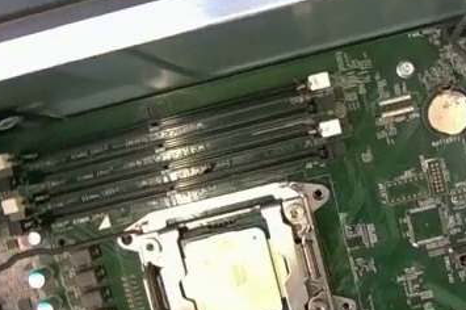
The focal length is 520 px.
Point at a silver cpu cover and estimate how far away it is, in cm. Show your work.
Position in the image: (236, 280)
Edge pixels: (147, 294), (320, 253)
Size in pixels = √((320 - 147)² + (294 - 253)²) = 178 px
True size ≈ 8.3 cm
Depth = focal length × true size / size in pixels = 520 × 8.3 / 178 = 24.2 cm
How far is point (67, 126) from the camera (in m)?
0.24
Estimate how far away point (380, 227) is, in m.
0.24
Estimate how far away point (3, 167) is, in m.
0.23
